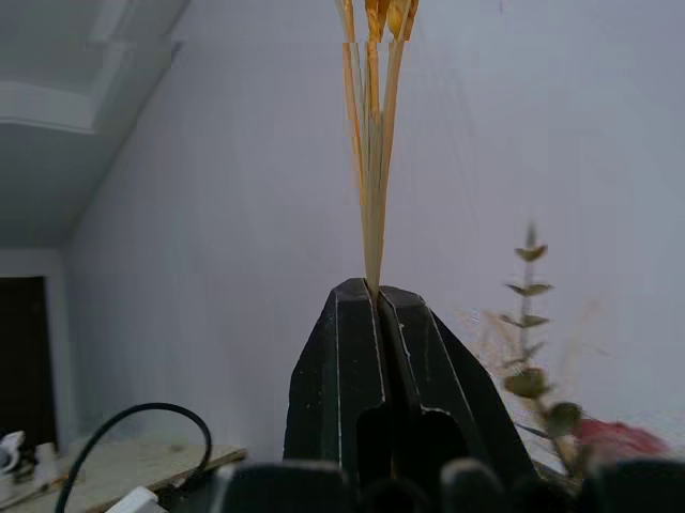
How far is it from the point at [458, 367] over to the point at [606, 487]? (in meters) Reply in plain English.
The actual distance between the point at [458, 367] and the point at [606, 487] is close to 0.03 meters.
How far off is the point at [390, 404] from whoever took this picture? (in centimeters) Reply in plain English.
Looking through the camera, the point at [390, 404] is about 6 centimeters away.
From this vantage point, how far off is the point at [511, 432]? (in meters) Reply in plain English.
In camera coordinates, the point at [511, 432] has a depth of 0.06 meters.
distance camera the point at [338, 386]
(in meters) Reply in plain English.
The depth of the point at [338, 386] is 0.06 meters.
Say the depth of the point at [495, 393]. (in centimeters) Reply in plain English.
The point at [495, 393] sits 7 centimeters from the camera.
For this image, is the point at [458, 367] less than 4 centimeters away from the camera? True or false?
false
